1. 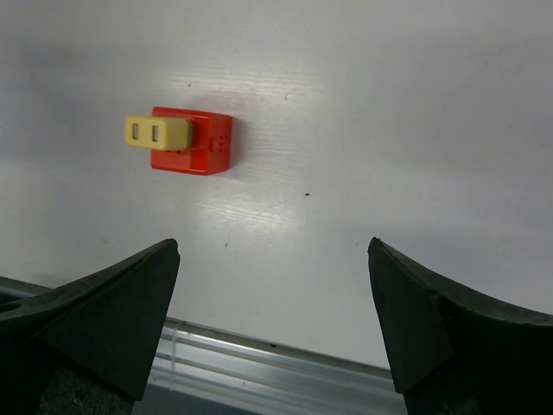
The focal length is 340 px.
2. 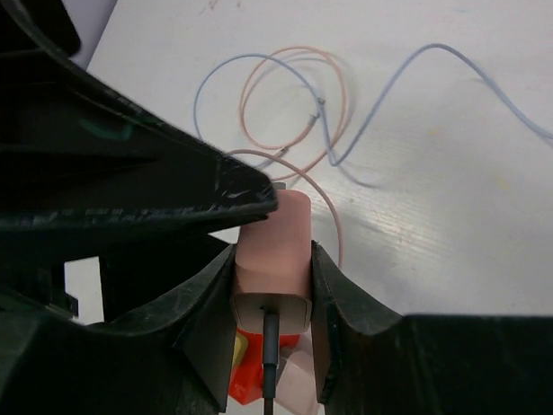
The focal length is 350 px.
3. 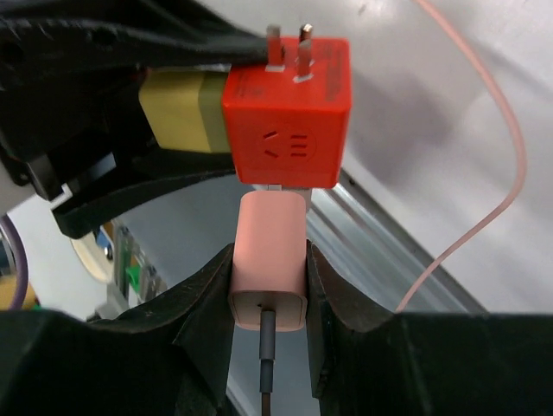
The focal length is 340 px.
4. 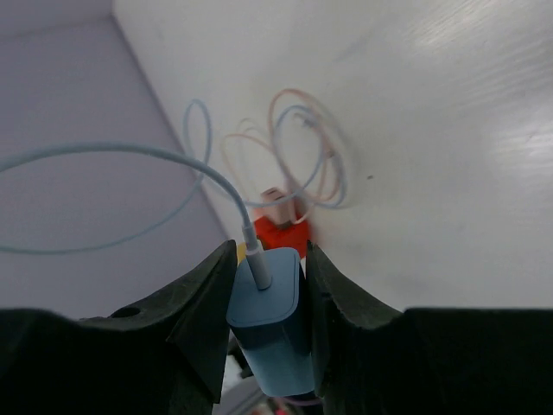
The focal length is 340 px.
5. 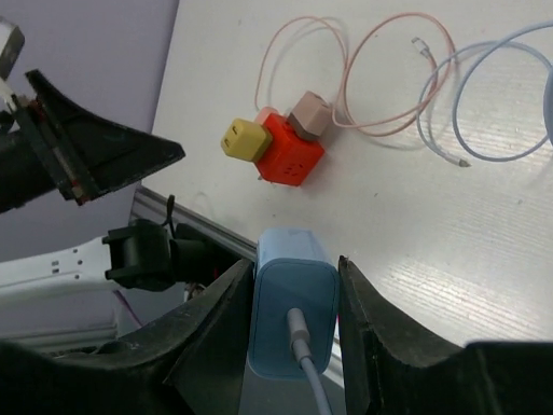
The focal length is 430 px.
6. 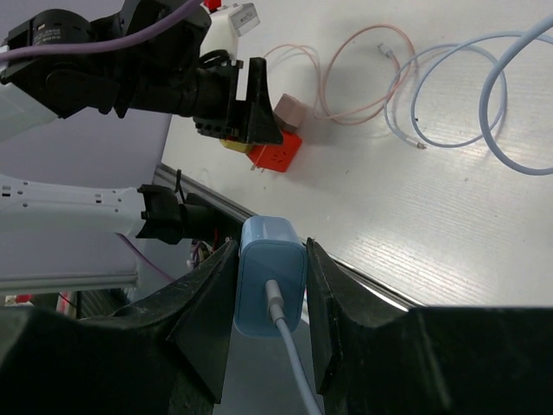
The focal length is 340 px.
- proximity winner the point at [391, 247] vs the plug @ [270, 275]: The plug @ [270, 275].
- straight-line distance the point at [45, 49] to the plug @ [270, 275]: 0.27 m.
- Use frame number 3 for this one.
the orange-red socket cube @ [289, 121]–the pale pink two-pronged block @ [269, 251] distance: 0.06 m.
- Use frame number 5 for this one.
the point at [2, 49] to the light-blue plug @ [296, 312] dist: 0.34 m.
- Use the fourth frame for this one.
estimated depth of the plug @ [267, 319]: 0.12 m.
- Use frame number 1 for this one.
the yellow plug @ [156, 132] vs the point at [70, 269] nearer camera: The yellow plug @ [156, 132].
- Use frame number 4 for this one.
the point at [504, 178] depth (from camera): 0.21 m.
